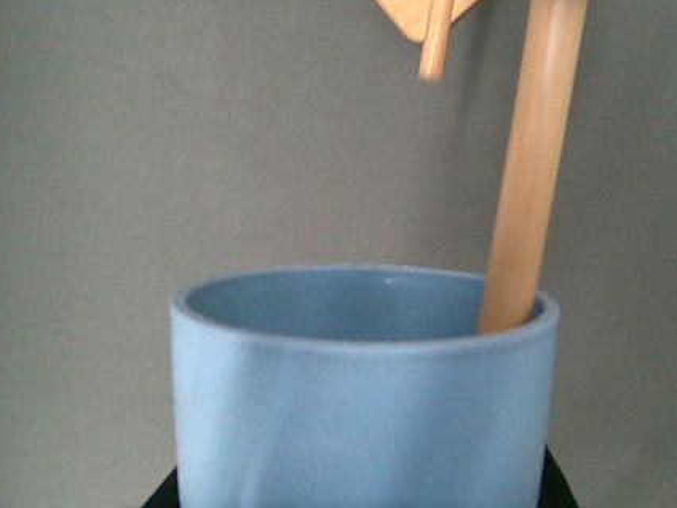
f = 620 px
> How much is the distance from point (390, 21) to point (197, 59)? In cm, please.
13.5
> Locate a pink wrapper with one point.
pink wrapper not found
